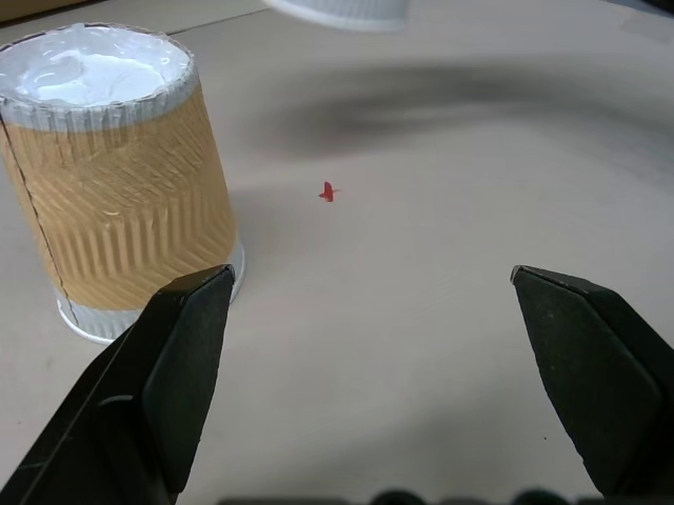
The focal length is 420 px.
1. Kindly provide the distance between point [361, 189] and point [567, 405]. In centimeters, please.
That's roughly 15.8 cm.
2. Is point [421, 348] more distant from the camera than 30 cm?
no
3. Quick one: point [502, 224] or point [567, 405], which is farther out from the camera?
Point [502, 224] is the farther one.
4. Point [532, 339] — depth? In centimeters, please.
Depth: 9.5 cm.
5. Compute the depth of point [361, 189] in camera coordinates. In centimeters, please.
I'd say 22.1 cm.
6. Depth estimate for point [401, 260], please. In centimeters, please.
It's roughly 18.7 cm from the lens.
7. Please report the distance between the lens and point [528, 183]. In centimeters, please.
Around 23.8 cm.
